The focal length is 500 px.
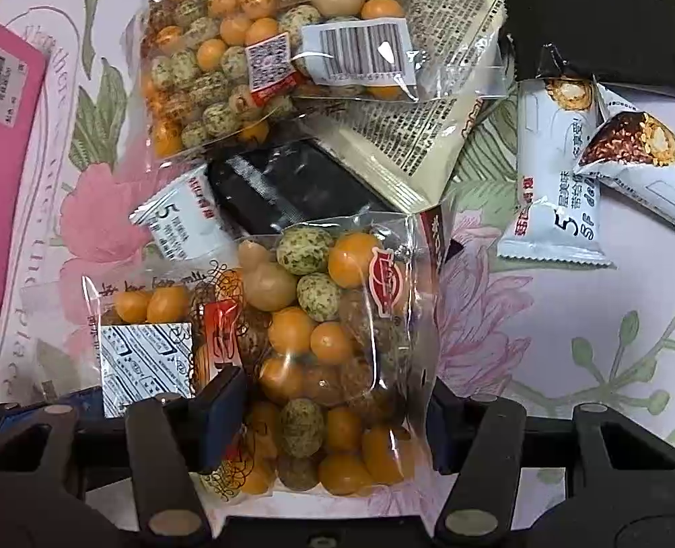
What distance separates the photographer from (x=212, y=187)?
23.3cm

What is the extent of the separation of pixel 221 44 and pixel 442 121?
101 millimetres

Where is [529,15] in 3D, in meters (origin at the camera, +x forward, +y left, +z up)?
(0.173, -0.079, 0.104)

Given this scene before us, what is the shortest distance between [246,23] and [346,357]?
5.69 inches

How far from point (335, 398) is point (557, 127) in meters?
0.14

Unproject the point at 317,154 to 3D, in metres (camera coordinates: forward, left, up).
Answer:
(0.221, 0.009, 0.053)

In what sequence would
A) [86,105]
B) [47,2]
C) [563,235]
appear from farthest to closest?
[47,2]
[86,105]
[563,235]

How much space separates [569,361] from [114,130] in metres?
0.27

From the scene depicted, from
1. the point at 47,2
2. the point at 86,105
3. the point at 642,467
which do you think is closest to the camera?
the point at 642,467

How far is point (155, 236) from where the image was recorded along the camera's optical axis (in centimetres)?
22.9

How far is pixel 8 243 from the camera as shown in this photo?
0.928 feet

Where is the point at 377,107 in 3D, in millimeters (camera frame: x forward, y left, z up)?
(201, -17, 69)

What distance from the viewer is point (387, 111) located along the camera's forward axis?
7.88 inches

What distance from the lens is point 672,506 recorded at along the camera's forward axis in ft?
0.17

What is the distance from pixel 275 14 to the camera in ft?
0.61

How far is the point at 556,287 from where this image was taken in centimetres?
19.7

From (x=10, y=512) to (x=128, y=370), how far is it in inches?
5.57

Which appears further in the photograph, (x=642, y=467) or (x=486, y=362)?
(x=486, y=362)

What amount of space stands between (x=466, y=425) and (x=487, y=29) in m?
0.17

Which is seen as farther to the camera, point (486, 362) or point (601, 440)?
point (486, 362)

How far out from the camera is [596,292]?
0.19m

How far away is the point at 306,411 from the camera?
0.14 meters

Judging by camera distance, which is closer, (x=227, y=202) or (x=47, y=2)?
(x=227, y=202)
